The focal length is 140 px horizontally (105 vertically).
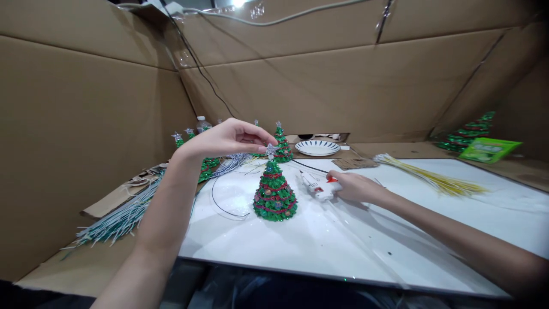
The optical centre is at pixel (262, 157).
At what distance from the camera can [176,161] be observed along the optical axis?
17.6 centimetres

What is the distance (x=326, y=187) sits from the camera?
0.314 meters

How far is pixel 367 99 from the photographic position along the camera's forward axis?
55.6 cm

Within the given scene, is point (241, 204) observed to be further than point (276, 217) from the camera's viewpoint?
Yes

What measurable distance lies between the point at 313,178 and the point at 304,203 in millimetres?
86

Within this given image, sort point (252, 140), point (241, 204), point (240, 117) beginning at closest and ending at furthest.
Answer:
point (252, 140) → point (241, 204) → point (240, 117)

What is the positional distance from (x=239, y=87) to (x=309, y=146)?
0.456 meters

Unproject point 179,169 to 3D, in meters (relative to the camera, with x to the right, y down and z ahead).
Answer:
(-0.110, 0.021, 0.180)

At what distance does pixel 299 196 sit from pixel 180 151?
0.302 meters

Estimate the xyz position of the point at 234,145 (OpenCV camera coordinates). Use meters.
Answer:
(-0.037, -0.022, 0.182)

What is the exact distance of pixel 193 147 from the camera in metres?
0.171

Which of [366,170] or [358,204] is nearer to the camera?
[358,204]

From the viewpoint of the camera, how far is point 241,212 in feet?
1.023

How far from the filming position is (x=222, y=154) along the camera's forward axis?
181 millimetres

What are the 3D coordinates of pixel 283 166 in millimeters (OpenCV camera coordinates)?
(76, 46, 497)

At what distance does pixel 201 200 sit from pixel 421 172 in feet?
2.038

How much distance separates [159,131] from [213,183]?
30.6cm

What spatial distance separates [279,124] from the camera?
46.5 cm

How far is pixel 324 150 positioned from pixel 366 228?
39.1 centimetres

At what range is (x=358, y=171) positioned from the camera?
1.389 feet

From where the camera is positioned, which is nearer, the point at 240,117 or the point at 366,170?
the point at 366,170

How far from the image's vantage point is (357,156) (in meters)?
0.513

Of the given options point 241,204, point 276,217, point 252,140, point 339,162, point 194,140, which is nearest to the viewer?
point 194,140
